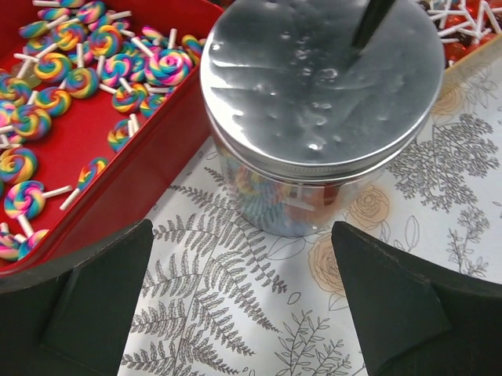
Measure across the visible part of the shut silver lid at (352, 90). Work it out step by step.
Physical size ≈ 7.8 cm
Edge pixels: (202, 90), (438, 90)
Size in the image = 438 - 202 = 236 px
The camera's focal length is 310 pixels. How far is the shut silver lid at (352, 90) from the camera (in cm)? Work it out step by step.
Depth = focal length · physical size / size in the image = 310 · 7.8 / 236 = 10.2 cm
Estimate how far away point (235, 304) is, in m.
0.177
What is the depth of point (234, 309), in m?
0.176
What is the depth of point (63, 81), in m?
0.233
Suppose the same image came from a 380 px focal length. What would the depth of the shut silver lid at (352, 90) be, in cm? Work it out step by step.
Depth = focal length · physical size / size in the image = 380 · 7.8 / 236 = 12.6 cm
